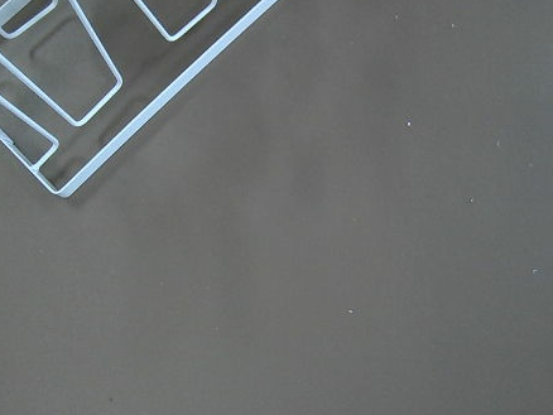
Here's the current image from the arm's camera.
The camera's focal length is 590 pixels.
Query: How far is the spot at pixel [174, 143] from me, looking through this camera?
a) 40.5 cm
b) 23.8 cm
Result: a)
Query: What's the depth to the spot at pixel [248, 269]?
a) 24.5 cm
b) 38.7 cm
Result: b)
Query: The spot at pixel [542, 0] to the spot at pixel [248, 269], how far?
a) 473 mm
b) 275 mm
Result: b)
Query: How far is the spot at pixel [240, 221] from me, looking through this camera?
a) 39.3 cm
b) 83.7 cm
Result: a)
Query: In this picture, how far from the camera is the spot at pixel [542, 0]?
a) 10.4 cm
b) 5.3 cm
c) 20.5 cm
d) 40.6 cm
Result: d)
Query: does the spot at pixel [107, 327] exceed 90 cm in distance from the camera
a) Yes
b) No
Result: b)
